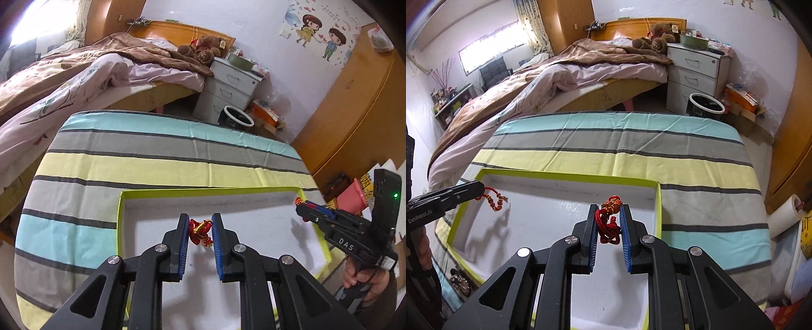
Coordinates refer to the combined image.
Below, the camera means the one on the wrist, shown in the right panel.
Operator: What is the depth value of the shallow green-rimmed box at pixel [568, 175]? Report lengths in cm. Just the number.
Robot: 17.3
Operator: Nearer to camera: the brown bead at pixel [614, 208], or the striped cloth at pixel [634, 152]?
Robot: brown bead
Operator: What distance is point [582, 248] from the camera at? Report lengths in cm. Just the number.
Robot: 7.1
